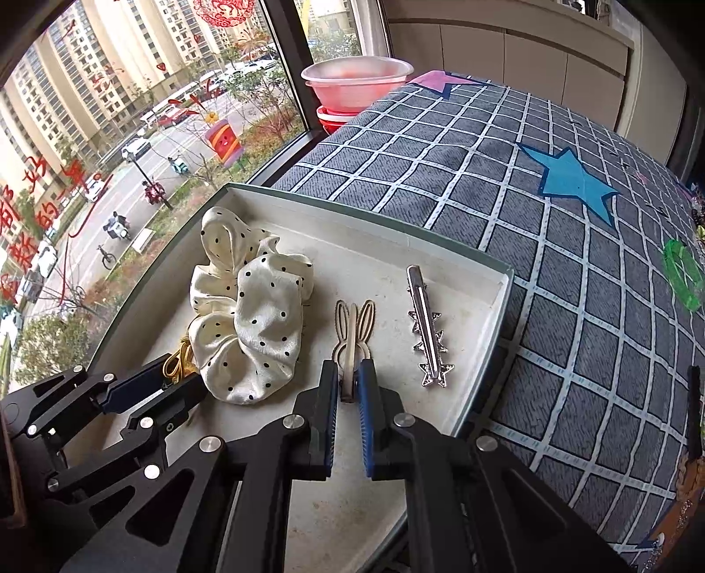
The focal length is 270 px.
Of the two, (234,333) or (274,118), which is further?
(274,118)

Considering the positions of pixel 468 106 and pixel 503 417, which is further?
pixel 468 106

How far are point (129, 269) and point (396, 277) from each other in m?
0.858

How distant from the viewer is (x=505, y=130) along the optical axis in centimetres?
22.2

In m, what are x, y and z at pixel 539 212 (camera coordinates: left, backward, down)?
(-0.147, -0.159, -0.067)

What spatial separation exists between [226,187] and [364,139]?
5.73 inches

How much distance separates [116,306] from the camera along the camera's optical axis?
634mm

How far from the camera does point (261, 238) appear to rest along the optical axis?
144 mm

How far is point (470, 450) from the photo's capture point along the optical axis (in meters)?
0.066

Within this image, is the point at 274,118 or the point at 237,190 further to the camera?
the point at 274,118

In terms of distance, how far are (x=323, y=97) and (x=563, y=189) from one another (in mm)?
892

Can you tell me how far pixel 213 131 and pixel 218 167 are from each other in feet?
0.442

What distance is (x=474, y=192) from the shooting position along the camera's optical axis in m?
0.179

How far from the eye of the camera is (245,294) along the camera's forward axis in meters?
0.127

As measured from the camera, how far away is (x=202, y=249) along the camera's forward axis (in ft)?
0.619

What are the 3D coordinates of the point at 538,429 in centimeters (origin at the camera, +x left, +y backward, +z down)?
(-9.7, -9.9, 6.4)

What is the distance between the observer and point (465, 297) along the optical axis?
134 mm

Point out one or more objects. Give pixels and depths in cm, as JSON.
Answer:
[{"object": "rabbit clip", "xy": [352, 334], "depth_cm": 13.8}, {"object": "tray", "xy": [502, 282], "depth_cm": 11.1}, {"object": "checked cloth", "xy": [550, 273], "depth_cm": 13.6}, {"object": "star clip", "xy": [427, 334], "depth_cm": 12.6}, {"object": "dotted scrunchie", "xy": [250, 321], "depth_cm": 12.7}]
